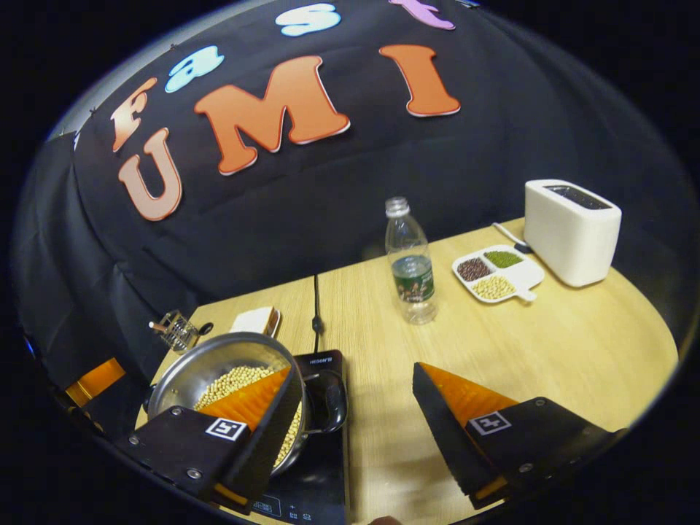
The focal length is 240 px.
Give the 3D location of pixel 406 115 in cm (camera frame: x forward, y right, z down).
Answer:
(44.8, 13.6, -40.5)

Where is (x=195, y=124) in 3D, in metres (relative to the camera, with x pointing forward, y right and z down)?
(0.397, -0.397, -0.411)

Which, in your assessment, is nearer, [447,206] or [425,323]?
[425,323]

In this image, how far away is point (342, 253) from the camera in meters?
0.646

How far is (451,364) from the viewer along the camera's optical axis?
0.858 ft

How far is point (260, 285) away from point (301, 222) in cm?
27.2

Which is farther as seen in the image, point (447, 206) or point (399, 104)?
point (447, 206)

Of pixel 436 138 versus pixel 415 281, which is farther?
pixel 436 138

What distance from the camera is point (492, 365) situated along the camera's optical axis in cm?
23.3

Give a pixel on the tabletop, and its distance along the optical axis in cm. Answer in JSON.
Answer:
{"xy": [539, 350], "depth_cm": 21.5}

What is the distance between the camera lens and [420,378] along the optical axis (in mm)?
126

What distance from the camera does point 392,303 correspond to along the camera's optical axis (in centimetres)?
41.4

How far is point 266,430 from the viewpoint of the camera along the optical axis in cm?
7.1

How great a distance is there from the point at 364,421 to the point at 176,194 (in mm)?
728

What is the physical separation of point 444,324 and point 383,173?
414 mm

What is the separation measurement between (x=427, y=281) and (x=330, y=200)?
360 millimetres

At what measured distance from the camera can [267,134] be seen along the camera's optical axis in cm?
44.7

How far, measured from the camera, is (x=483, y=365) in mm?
239
